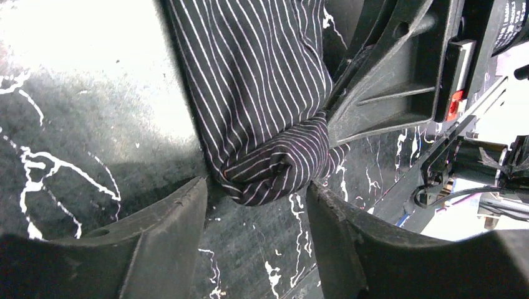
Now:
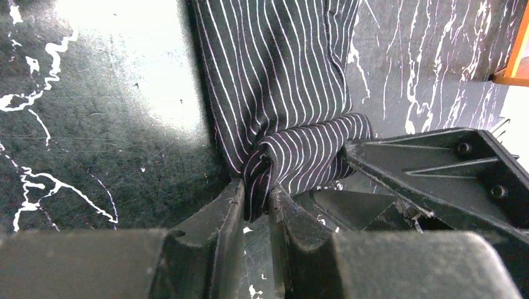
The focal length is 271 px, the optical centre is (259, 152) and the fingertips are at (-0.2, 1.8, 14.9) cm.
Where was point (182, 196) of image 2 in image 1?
[180, 170]
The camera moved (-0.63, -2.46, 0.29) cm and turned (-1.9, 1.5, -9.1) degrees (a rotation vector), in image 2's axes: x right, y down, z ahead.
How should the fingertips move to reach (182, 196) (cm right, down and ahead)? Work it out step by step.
Same point in image 1: (180, 170)
Lens distortion: small
Without the rotation = (180, 170) rotated by (1.9, -1.5, 9.1) degrees = (171, 148)
Disparity in y = 148 - 196 = -48 px
Pixels from centre = 148 - 152 = -4 px
Depth = (focal length * move down - pixels from centre * move ahead) / disparity = (271 * (-2.46) - (-4) * 0.29) / (-48) = (-666.66 - (-1.16)) / (-48) = -665.5 / (-48) = 13.9 cm
Right of the camera = (x - centre x) * depth / focal length = (182 - 259) * 13.9 / 271 = -3.9 cm
Down from the camera = (y - centre y) * depth / focal length = (196 - 152) * 13.9 / 271 = 2.3 cm
Offset = (right, down, depth) - fingertips = (-3.9, 2.3, 13.9) - (-0.2, 1.8, 14.9) = (-3.7, 0.5, -1.0) cm
Is that point where the fingertips would close? maybe
